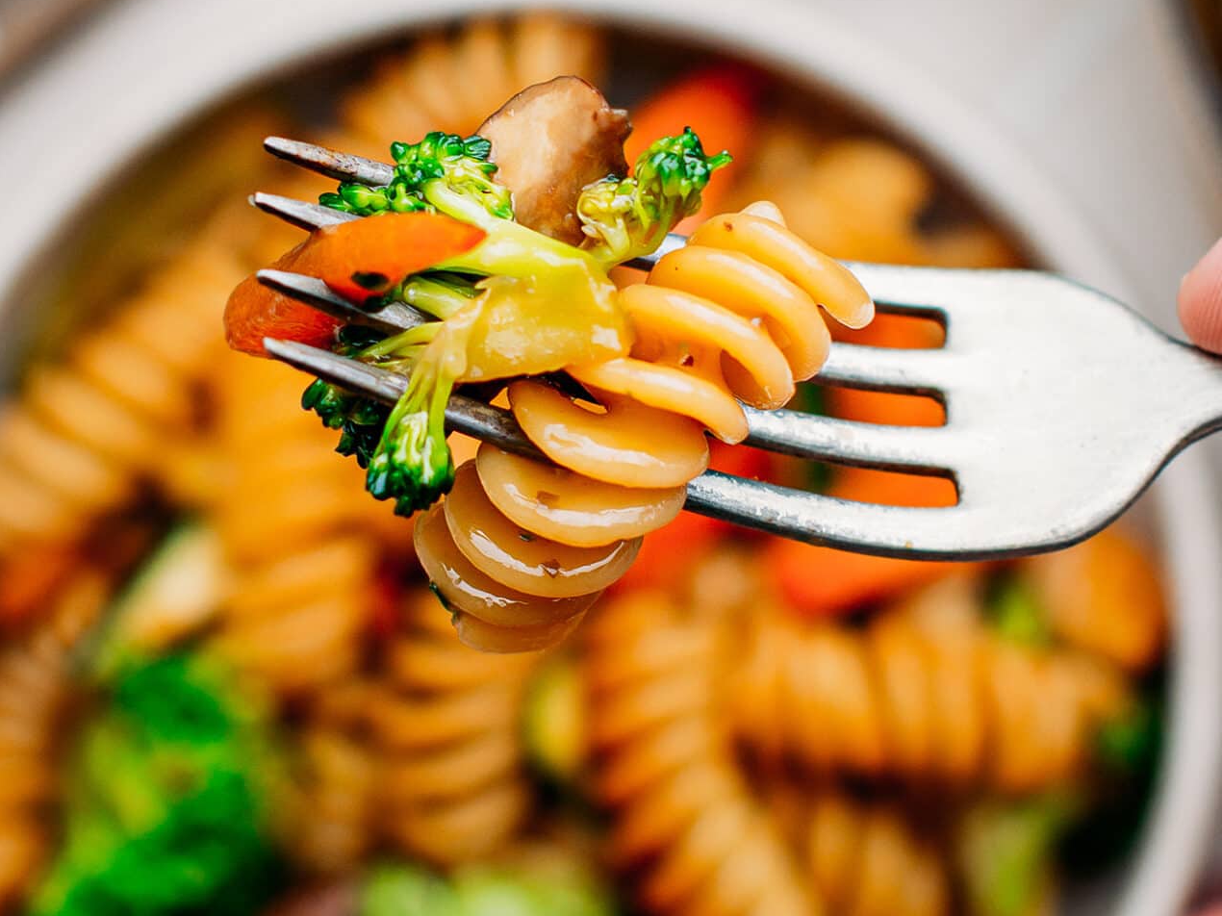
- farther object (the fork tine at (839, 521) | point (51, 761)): point (51, 761)
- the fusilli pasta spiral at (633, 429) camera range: 21cm
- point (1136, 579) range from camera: 30cm
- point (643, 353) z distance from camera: 22cm
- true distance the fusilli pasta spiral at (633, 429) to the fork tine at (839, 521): 2cm
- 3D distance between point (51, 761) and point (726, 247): 13cm
